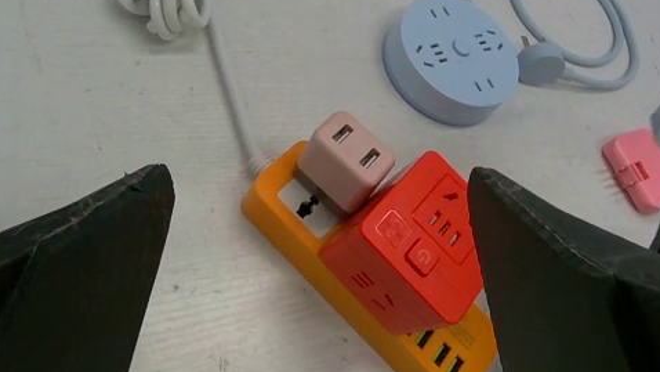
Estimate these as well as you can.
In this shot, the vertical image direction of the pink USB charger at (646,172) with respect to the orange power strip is up.
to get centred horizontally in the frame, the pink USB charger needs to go left.
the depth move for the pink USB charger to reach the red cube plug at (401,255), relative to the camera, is closer
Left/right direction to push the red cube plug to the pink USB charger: right.
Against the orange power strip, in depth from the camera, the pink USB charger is farther.
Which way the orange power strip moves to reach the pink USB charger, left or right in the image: right.
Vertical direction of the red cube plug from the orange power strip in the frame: up
